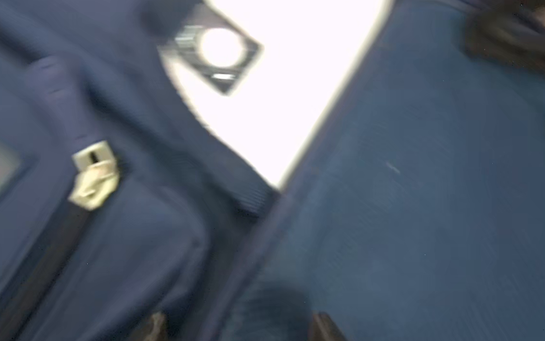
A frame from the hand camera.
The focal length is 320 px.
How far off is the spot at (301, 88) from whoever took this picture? 0.128 m
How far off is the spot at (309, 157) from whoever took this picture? 0.122 m
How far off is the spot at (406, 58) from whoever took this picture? 0.146 m
